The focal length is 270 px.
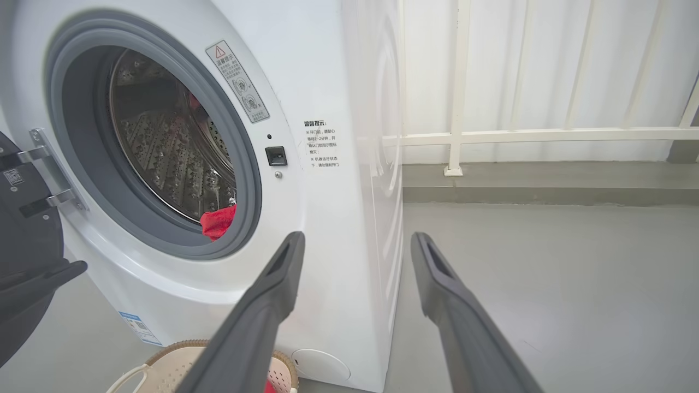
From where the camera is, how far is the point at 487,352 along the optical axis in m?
0.062

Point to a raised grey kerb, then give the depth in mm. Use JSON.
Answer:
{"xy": [546, 183], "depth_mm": 1021}

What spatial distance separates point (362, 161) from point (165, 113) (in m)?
0.632

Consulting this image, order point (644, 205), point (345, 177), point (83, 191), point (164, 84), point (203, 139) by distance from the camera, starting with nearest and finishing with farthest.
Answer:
point (345, 177) < point (83, 191) < point (164, 84) < point (203, 139) < point (644, 205)

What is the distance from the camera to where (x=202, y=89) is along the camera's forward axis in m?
0.282

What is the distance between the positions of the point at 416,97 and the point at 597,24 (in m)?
0.648

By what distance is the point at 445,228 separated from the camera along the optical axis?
0.975m

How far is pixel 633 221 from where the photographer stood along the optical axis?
864mm

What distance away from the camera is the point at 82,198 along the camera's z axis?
0.438 meters

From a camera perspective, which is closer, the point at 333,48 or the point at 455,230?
the point at 333,48

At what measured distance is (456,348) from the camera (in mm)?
67

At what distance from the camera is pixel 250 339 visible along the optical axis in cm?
6.4

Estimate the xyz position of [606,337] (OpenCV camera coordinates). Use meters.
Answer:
(0.555, 0.258, 0.548)

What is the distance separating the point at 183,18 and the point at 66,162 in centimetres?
34.3

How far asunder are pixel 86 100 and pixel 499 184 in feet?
3.972

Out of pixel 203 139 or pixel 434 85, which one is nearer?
pixel 203 139

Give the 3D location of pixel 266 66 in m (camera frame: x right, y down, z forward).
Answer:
(-0.075, -0.136, 0.239)

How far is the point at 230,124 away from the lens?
29.6 centimetres
